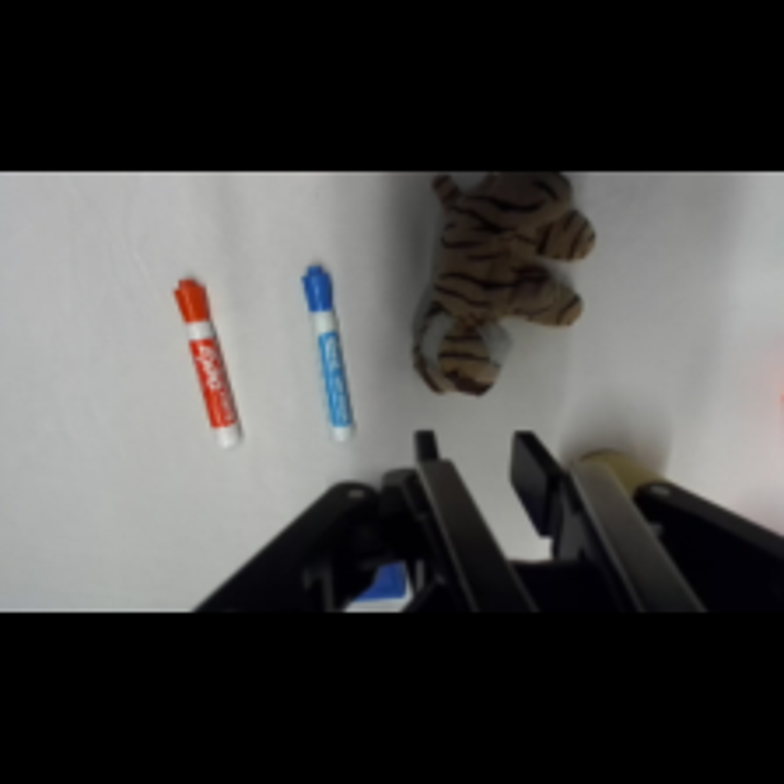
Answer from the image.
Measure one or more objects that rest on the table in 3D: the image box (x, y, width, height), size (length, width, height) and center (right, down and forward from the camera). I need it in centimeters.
tiger plush toy: [413, 172, 182, 224]; [12.7, 10.1, 5.8]; [7.0, -6.1, 26.3] cm

